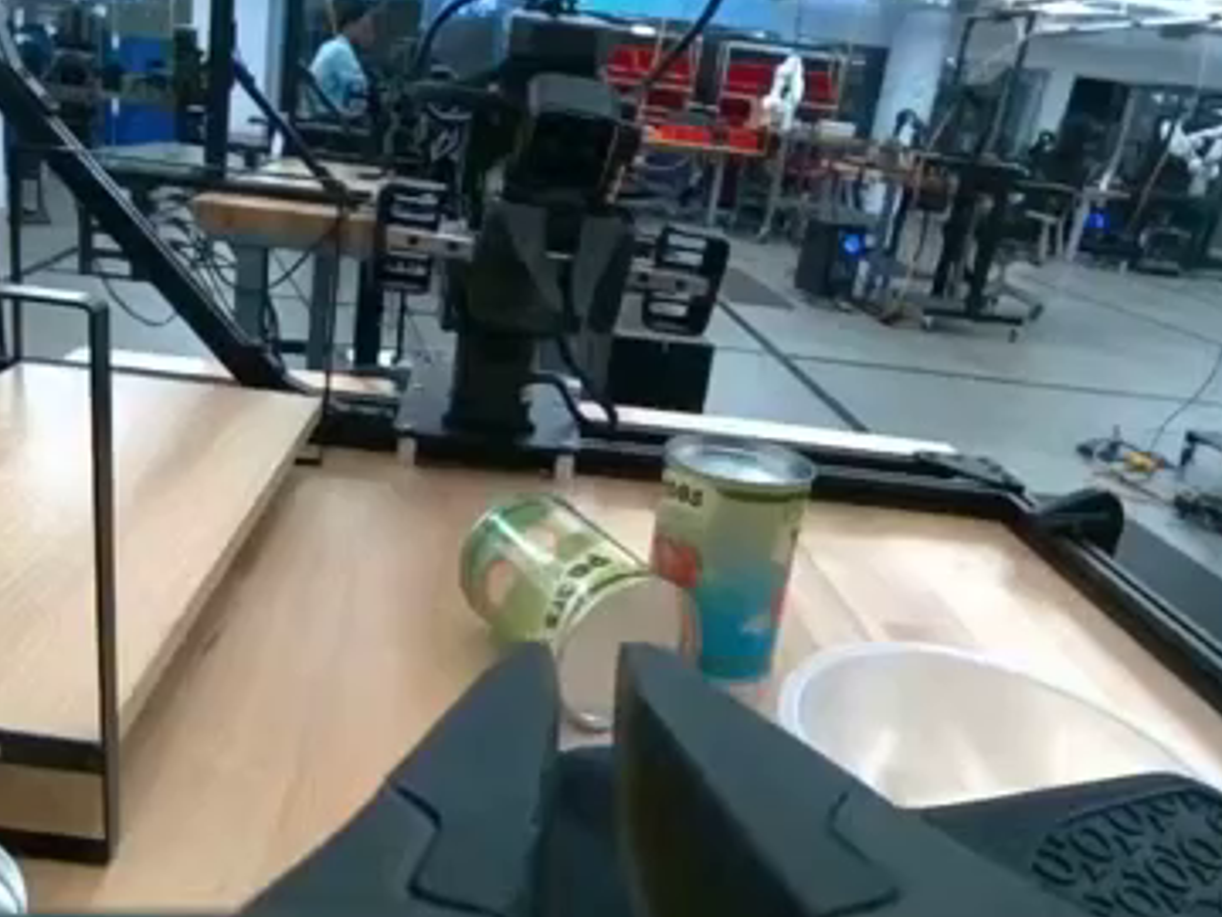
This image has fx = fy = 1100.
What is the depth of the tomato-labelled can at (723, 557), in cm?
48.7
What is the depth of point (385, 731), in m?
0.435
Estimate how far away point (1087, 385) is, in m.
4.557
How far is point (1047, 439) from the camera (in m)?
3.857
